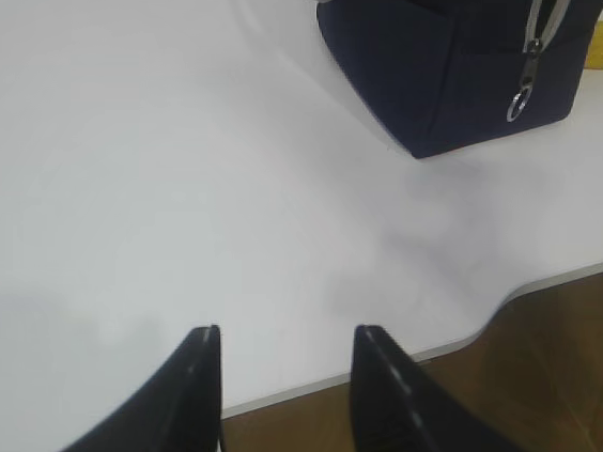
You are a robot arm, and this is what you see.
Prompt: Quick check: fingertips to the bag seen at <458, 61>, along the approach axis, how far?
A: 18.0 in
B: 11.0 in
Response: B

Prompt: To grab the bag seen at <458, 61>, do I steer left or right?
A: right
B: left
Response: A

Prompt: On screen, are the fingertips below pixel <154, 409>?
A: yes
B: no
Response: B

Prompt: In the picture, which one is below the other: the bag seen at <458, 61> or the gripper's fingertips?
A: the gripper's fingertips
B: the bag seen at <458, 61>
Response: A

